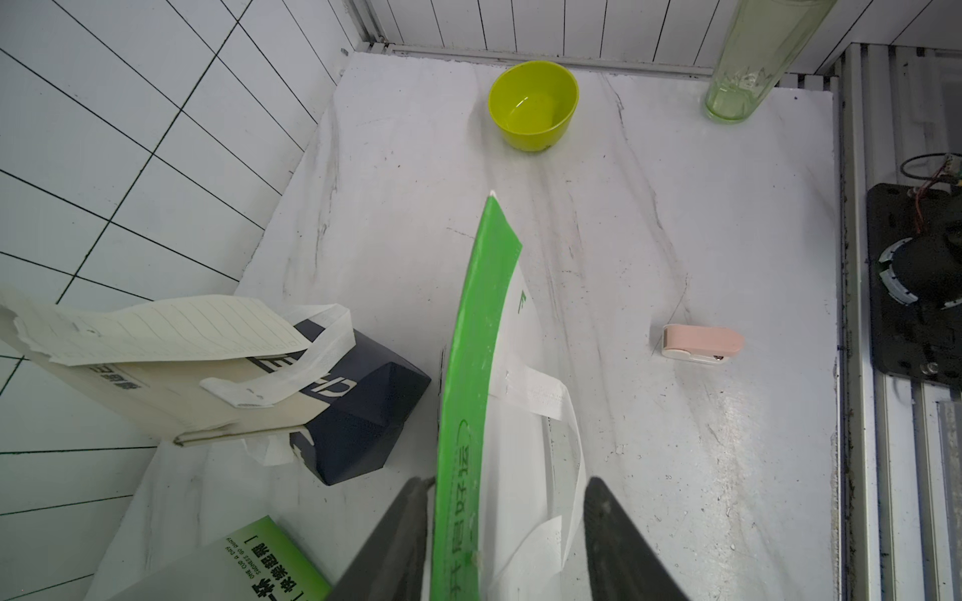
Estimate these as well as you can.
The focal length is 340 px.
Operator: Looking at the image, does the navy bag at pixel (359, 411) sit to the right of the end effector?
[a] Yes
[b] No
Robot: [b]
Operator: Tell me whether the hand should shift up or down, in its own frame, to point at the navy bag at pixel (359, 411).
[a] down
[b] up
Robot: [a]
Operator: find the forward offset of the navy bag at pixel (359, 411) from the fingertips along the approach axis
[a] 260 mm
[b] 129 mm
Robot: [b]
